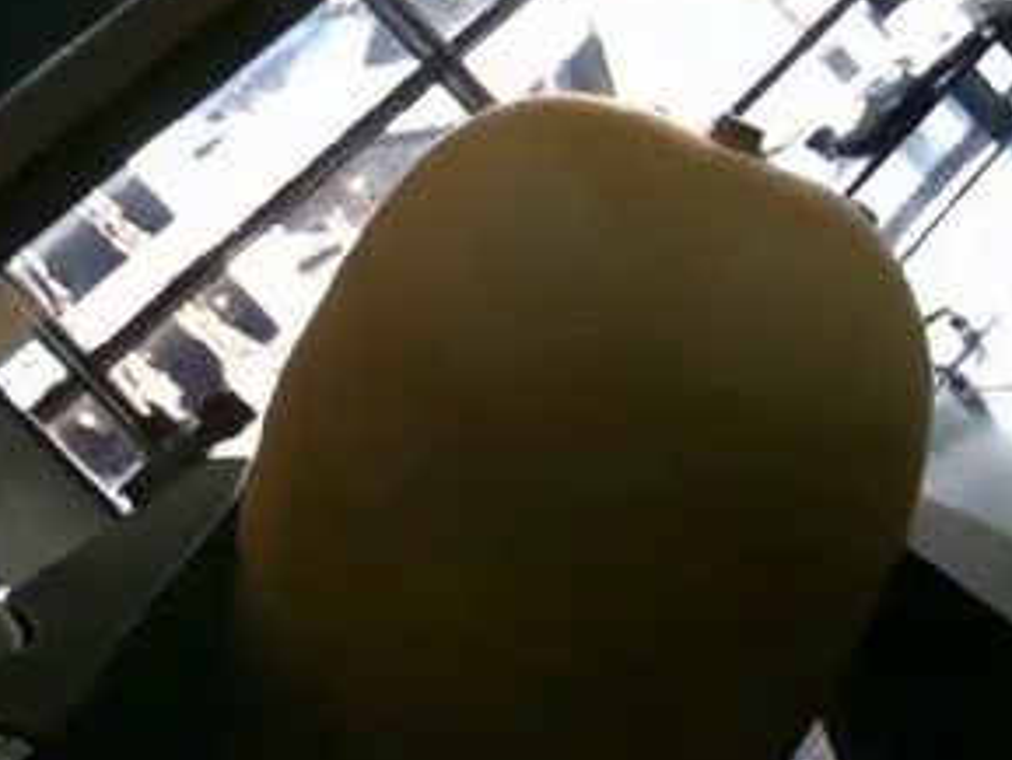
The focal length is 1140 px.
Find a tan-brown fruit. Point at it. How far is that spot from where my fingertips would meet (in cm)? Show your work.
Where the fingertips would meet: pixel (536, 492), depth ≈ 10.9 cm
Tan-brown fruit: pixel (586, 478), depth ≈ 7.5 cm
Ahead = object depth - fingertip depth = 7.5 - 10.9 = -3.4 cm
Right of the fingertips ≈ 0.0 cm
Down from the fingertips ≈ -0.7 cm
Straight-line distance = √(ahead² + right² + down²) = √((-3.4)² + 0.0² + (-0.7)²) = 3.5 cm
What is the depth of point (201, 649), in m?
0.08
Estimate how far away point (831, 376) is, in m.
0.07
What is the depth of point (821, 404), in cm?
7.5
